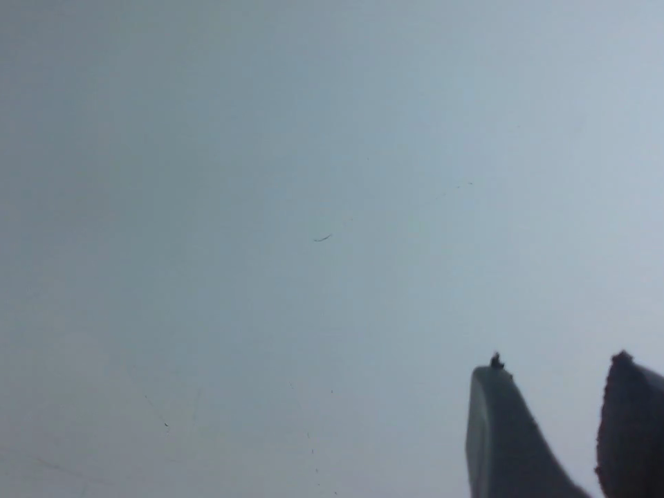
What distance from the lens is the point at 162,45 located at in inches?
26.45

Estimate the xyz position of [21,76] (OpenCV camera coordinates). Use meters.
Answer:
(-0.332, -0.184, 0.666)

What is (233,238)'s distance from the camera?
2.201 ft

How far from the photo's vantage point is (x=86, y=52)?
66.9 cm

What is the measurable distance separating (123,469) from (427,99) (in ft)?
1.681

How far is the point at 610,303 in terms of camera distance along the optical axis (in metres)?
0.684

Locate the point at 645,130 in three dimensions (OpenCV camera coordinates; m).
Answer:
(0.334, -0.126, 0.687)

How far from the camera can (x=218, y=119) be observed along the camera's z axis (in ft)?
2.207

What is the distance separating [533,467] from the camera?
8.3cm

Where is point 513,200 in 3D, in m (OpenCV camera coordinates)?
(0.194, -0.052, 0.682)

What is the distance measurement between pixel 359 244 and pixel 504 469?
1.946ft

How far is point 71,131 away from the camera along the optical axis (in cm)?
66.7

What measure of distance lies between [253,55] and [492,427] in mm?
638

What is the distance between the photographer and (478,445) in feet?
0.301

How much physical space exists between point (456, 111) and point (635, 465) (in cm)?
61.7

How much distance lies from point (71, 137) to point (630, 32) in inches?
23.91

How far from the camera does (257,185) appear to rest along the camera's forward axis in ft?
2.208

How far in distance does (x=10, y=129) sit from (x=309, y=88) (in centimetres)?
32.3
